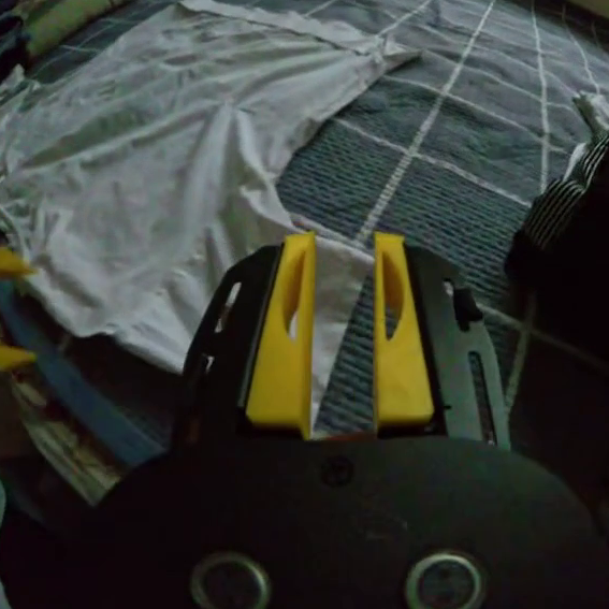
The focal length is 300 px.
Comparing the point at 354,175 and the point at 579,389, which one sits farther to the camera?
the point at 354,175

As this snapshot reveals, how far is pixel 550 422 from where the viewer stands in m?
0.27

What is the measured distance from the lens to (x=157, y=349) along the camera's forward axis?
32.0 centimetres

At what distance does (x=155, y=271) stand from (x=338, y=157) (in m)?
0.31

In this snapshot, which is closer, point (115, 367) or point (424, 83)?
point (115, 367)

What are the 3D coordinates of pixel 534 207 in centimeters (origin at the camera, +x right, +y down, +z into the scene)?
(28.6, -11.0, 29.0)

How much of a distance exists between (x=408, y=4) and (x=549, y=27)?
82.9 cm

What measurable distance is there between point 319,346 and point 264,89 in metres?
0.47

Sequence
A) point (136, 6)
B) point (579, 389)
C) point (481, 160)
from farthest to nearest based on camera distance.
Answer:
1. point (136, 6)
2. point (481, 160)
3. point (579, 389)

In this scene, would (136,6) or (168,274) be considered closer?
(168,274)

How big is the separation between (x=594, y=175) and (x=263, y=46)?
712 millimetres

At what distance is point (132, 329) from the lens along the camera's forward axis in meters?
0.33

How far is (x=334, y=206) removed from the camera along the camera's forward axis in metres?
0.39

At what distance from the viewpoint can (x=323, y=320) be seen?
334 mm

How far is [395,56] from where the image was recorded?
1.697 feet

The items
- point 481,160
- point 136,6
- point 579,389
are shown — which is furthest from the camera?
point 136,6

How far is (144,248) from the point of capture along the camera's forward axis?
1.197ft

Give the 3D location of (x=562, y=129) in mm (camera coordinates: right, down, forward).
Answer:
(562, -363, 420)

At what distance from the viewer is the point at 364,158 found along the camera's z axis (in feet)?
1.37

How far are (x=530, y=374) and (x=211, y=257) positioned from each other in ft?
1.35

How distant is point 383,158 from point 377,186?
0.06 meters

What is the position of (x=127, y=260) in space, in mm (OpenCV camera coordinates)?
(-232, -46, 360)

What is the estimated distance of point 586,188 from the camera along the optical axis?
22.3cm
